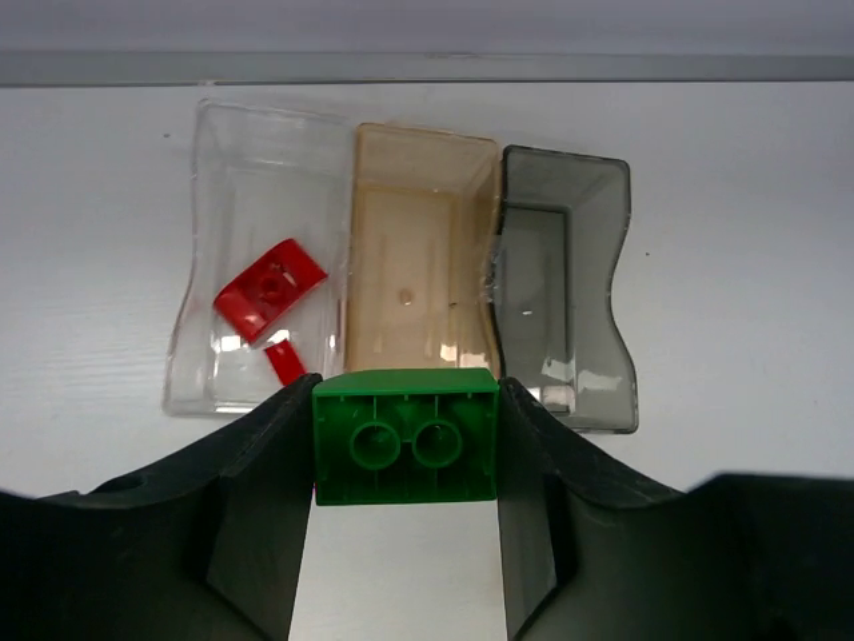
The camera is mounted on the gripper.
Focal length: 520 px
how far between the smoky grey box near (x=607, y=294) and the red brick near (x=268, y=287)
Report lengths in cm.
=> Just about 22.8 cm.
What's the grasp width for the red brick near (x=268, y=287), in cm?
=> My estimate is 3.2 cm.
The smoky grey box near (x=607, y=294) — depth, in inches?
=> 14.4 in, roughly.
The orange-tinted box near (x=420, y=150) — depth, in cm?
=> Maybe 29.0 cm.
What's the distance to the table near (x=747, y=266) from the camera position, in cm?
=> Somewhere near 39.2 cm.
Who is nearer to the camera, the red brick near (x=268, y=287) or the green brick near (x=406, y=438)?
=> the green brick
